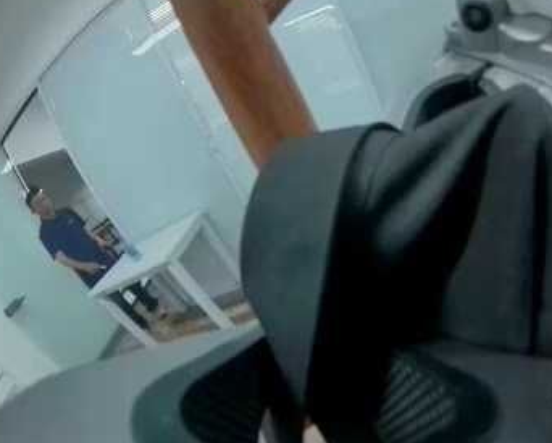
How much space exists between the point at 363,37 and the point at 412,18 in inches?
14.97

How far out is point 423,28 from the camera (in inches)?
45.53

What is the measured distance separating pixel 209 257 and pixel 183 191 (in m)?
0.56

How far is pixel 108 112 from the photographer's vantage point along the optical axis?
1.56 meters

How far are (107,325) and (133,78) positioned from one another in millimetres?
2428

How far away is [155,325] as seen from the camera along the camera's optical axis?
92.11 inches

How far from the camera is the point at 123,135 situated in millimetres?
1630

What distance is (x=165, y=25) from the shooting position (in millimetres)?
1293

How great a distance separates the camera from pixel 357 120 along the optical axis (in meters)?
1.48

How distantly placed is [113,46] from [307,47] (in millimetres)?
1353

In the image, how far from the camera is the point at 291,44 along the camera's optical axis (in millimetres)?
1314

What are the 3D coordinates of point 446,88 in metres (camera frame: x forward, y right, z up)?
(0.104, 0.093, 0.075)

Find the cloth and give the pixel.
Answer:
[443, 236]

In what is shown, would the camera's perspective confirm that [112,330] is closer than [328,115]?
No

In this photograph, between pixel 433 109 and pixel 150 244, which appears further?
pixel 150 244

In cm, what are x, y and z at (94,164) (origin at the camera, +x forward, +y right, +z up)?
(174.3, -146.0, 43.3)

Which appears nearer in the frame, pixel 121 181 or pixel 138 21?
pixel 138 21

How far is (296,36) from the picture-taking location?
1.29 metres
